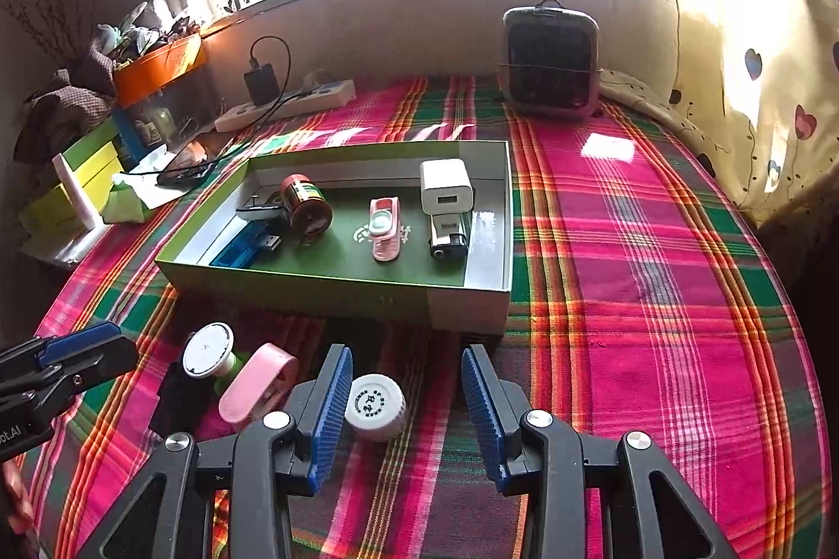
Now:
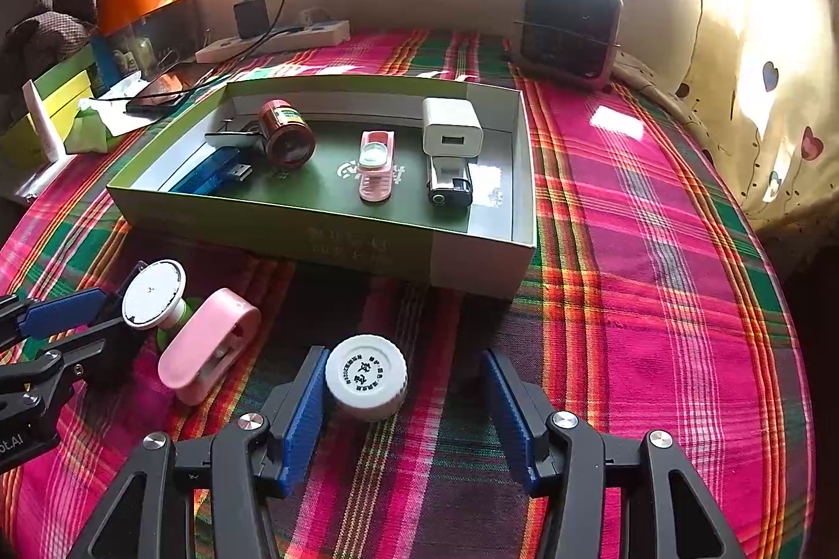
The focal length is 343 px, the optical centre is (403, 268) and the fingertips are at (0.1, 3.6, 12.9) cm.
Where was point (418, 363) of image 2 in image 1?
[424, 393]
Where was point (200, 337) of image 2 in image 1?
[251, 382]
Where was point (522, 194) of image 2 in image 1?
[509, 241]
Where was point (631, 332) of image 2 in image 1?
[614, 349]
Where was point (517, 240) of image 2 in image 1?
[503, 285]
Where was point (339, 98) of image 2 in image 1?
[350, 166]
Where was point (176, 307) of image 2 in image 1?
[227, 359]
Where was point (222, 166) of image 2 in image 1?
[255, 239]
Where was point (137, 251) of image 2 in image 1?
[187, 315]
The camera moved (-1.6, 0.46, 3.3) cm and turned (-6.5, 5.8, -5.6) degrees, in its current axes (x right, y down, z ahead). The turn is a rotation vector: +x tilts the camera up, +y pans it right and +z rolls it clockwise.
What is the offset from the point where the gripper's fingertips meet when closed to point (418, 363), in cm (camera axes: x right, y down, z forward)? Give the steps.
Same point in image 1: (424, 393)
Lens distortion: small
Without the rotation = (424, 393) rotated by (6.5, -5.8, 5.6) degrees = (379, 350)
Parallax in x = 379 - 418 = -39 px
Pixels from centre = 379 - 403 = -24 px
Depth = (focal length × move right - pixels from centre × move ahead) / parallax = (343 × (-1.6) - (-24) × 3.3) / (-39) = (-548.8 - (-79.2)) / (-39) = -469.6 / (-39) = 12.0 cm
Right of the camera ≈ 0.5 cm
Down from the camera ≈ 3.5 cm
Offset = (right, down, depth) - fingertips = (0.5, 3.5, 12.0) - (0.1, 3.6, 12.9) = (0.4, -0.1, -0.9) cm
Would the fingertips close on that exact spot? yes
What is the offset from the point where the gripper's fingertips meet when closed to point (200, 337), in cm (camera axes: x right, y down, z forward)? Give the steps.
Same point in image 1: (251, 382)
Lens distortion: too large to triangulate
Depth by eye ≈ 10.9 cm
Right of the camera ≈ -7.5 cm
Down from the camera ≈ 2.6 cm
Offset = (right, down, depth) - fingertips = (-7.5, 2.6, 10.9) - (0.1, 3.6, 12.9) = (-7.6, -1.0, -2.0) cm
Would the fingertips close on that exact spot? no
